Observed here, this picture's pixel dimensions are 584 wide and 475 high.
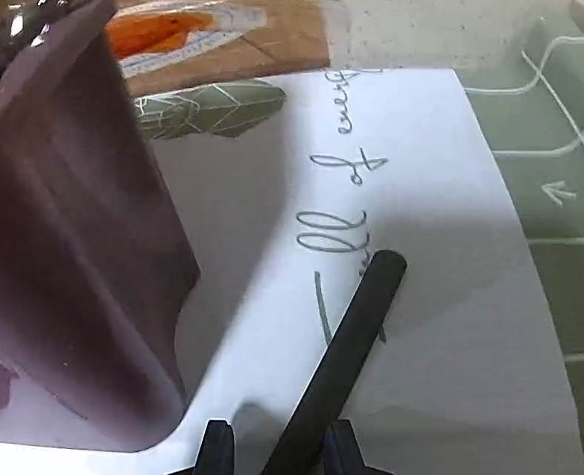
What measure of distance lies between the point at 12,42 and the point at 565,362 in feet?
0.59

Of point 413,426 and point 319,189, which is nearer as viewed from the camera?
point 413,426

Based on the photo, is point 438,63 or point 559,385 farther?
point 438,63

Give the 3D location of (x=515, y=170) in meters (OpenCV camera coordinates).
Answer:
(0.096, -0.032, 0.181)

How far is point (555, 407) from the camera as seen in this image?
0.12 m

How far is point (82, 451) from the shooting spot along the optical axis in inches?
5.05

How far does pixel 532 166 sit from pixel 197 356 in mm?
159

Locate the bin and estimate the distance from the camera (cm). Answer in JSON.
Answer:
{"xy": [18, 275], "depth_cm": 6.7}

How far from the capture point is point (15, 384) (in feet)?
0.28

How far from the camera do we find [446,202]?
6.82 inches

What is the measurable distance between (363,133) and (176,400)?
140 millimetres

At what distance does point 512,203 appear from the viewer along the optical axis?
0.17 meters

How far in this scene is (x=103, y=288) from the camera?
0.09 meters

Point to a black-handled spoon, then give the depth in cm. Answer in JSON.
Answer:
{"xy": [354, 327], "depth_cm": 14.2}

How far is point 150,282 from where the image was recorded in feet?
0.40

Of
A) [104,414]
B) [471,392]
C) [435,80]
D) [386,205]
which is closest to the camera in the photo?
[104,414]

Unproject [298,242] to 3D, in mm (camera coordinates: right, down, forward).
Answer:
(2, 2, 169)

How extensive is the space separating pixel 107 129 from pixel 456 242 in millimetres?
122

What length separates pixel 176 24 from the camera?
221 millimetres
